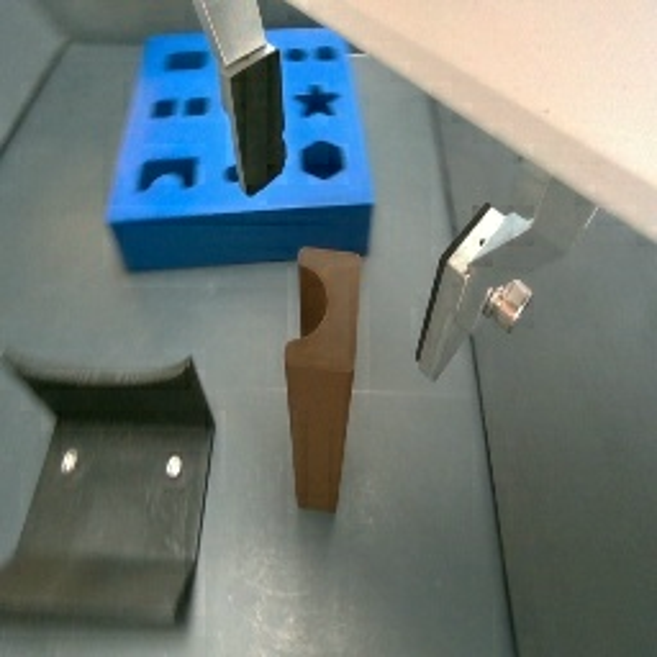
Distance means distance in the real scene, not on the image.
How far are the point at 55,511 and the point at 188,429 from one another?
0.312 ft

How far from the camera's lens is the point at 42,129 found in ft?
1.512

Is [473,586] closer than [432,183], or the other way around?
[473,586]

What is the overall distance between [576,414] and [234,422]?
0.780 feet

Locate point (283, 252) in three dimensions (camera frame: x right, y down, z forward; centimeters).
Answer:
(-3.5, -5.3, 37.4)

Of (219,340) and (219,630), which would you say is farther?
(219,340)

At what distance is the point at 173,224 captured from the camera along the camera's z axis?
340mm

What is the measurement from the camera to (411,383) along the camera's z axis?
12.85 inches

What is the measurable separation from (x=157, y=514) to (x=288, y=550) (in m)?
0.091

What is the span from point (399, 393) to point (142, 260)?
0.245 meters

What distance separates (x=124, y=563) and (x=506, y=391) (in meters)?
0.280

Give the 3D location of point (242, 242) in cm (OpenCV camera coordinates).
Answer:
(-7.0, -5.8, 36.0)

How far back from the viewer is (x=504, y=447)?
286 mm

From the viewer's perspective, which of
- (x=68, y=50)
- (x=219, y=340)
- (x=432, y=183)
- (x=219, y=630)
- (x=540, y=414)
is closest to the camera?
(x=219, y=630)

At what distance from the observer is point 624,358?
0.804ft

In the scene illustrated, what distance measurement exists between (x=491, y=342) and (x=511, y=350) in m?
0.019

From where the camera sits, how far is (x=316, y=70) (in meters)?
0.432

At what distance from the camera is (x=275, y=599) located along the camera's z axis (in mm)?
258

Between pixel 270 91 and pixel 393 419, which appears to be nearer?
pixel 270 91

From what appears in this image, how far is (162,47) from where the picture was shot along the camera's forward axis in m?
0.448

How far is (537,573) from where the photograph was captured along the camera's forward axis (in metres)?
0.245

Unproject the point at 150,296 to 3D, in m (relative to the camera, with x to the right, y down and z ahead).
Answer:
(-0.154, -0.022, 0.361)

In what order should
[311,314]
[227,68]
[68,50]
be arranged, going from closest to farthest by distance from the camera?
[227,68] < [311,314] < [68,50]
